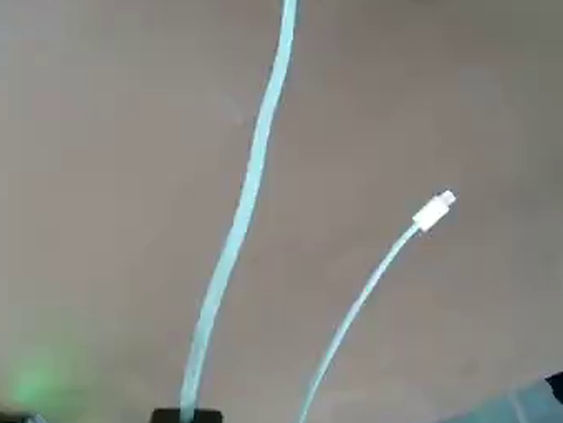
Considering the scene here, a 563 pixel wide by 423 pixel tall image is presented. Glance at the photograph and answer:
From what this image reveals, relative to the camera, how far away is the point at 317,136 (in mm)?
515

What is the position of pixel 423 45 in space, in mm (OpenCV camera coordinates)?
(103, -122, 488)

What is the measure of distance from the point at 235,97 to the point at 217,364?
254 mm

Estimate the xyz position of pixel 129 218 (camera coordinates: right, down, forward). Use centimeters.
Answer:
(-13.1, 0.6, 54.4)

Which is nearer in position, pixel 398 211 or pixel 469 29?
pixel 469 29

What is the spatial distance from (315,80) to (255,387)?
0.966 feet

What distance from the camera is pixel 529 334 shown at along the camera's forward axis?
582mm

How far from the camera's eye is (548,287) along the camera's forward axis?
56.3cm

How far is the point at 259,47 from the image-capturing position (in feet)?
1.60

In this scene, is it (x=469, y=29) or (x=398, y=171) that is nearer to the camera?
(x=469, y=29)

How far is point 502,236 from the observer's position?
0.55 meters

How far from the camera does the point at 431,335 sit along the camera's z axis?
22.97 inches

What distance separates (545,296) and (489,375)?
9.1cm

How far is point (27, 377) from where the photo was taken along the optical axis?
612mm

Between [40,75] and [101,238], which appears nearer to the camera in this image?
[40,75]

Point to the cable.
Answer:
(254, 173)

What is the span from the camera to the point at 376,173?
1.724 ft

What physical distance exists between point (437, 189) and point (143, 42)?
260mm
